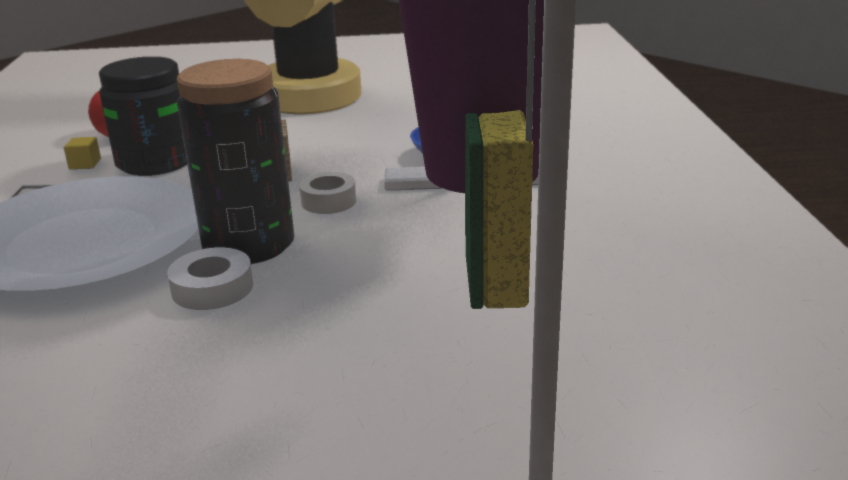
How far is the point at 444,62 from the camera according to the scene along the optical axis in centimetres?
39.7

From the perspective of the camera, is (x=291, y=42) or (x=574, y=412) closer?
(x=574, y=412)

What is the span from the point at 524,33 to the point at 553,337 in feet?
0.459

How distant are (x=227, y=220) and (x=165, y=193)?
0.150 metres

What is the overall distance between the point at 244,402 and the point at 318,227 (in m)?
0.239

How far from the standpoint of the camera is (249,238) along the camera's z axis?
67.5 centimetres

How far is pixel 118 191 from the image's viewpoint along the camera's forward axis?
80.0 cm

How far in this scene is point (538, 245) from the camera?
0.322 m

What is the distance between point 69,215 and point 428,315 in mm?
365

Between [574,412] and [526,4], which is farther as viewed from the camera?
[574,412]

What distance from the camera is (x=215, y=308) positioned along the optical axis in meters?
0.634

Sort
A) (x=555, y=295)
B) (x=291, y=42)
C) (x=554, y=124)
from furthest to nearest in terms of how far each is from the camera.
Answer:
(x=291, y=42) > (x=555, y=295) > (x=554, y=124)

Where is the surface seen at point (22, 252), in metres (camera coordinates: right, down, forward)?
(-0.331, 0.010, 0.714)

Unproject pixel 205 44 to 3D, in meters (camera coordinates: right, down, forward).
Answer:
(-0.328, -0.293, 1.298)

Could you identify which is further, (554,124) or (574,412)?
(574,412)

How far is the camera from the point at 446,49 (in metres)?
0.393

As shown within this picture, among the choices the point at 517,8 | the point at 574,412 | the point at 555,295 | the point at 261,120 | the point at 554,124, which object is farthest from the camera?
the point at 261,120

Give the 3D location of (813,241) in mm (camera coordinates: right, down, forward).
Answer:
(313, 1, 696)

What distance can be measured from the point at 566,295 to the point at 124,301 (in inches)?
12.96

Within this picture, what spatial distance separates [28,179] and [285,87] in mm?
292

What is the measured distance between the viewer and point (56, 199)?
2.586ft

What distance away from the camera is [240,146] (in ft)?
2.101

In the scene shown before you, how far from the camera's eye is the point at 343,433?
0.508 m
